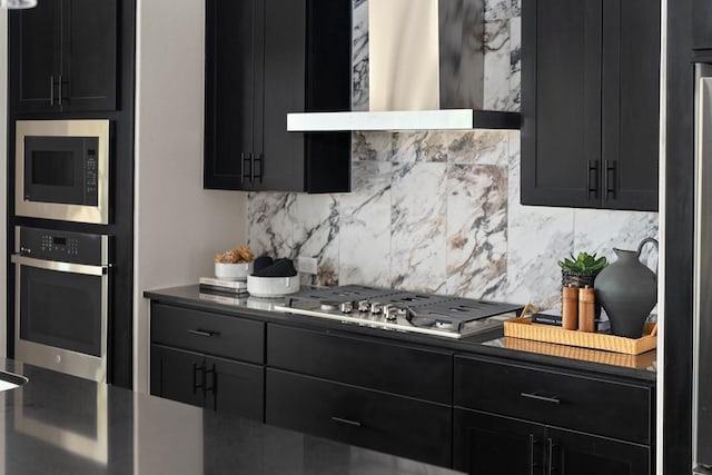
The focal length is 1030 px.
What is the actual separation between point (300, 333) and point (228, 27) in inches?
59.0

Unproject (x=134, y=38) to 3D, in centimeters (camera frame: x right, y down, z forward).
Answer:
(-94, -85, 438)

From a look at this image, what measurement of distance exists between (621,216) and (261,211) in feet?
6.04

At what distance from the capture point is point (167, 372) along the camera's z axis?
172 inches

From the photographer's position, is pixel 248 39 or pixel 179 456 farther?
pixel 248 39

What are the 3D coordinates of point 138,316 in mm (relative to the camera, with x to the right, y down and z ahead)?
(-937, 340, 4434)

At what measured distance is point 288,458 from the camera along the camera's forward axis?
6.95 ft

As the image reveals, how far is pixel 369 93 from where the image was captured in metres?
4.09

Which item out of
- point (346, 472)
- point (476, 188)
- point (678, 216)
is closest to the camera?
point (346, 472)

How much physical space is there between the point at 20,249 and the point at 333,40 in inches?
71.6

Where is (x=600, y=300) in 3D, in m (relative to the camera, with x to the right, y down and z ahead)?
(0.79, 0.21, 3.34)

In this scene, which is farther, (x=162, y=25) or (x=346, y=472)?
(x=162, y=25)

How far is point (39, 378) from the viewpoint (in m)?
2.80

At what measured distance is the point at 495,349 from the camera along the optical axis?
3.31m

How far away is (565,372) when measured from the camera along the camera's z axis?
10.4 ft

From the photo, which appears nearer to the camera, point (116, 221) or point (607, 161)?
point (607, 161)

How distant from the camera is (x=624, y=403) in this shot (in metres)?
3.03

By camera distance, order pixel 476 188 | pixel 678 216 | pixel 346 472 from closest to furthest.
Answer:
pixel 346 472 → pixel 678 216 → pixel 476 188

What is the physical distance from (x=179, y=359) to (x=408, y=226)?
1113mm

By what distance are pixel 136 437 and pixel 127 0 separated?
2.62 meters

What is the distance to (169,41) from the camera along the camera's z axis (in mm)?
4480

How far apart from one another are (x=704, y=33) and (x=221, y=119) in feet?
7.78

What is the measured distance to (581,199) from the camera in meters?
3.42
